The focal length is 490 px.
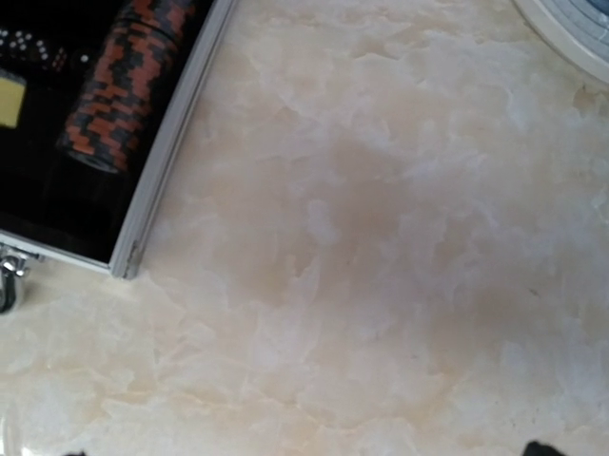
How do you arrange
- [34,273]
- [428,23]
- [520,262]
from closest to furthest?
[34,273]
[520,262]
[428,23]

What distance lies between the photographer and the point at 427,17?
28.0 cm

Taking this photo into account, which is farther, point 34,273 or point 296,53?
point 296,53

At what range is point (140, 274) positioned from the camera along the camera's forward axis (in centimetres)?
24.0

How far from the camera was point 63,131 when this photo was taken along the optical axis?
0.689 feet

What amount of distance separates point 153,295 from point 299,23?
17.5 cm

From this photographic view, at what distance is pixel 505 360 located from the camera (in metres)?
0.245

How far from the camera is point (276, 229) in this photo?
249 millimetres

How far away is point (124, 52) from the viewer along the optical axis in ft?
0.702

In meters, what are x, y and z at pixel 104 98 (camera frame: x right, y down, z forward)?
(-0.090, -0.059, 0.209)

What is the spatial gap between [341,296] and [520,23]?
0.211 meters

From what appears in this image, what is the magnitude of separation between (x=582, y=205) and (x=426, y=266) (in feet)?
0.355

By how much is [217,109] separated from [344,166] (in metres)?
0.076

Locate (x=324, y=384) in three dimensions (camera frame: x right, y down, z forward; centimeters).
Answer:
(1.2, 7.8, 23.7)

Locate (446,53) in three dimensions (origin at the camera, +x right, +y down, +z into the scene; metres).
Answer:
(0.088, -0.105, 0.276)

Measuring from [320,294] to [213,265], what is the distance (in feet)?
0.183

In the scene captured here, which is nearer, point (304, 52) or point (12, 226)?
point (12, 226)

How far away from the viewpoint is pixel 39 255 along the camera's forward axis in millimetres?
210

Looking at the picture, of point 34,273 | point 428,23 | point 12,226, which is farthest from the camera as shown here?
point 428,23

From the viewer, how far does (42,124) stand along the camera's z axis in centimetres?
24.3

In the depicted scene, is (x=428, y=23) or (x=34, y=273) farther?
(x=428, y=23)

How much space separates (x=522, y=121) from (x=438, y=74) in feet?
0.191

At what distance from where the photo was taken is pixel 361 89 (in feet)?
0.876
